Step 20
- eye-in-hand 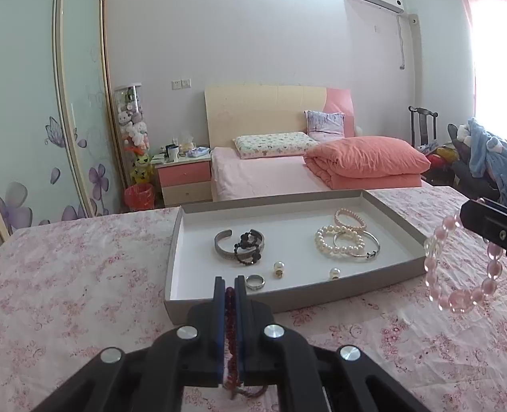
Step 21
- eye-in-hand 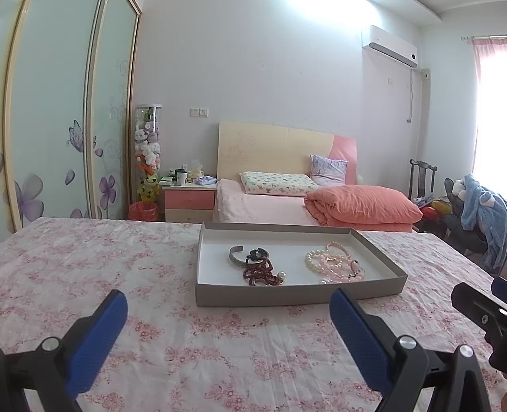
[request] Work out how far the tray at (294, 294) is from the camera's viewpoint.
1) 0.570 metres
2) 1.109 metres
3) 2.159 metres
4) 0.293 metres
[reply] 4
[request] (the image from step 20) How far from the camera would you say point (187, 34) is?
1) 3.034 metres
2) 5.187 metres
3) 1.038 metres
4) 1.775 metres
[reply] 4
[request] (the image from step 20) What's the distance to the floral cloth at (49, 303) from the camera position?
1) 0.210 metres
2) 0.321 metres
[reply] 1
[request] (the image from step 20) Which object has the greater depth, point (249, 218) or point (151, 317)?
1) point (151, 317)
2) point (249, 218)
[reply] 2
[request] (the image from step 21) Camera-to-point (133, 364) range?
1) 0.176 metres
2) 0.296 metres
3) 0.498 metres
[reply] 1
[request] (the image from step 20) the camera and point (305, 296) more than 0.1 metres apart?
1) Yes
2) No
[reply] 1
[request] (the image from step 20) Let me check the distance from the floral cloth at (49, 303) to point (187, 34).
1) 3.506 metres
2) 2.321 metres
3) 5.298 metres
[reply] 2
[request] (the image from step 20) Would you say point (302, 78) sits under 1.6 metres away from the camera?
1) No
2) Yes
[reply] 1
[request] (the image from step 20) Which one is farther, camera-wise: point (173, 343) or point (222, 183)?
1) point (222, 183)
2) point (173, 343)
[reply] 1
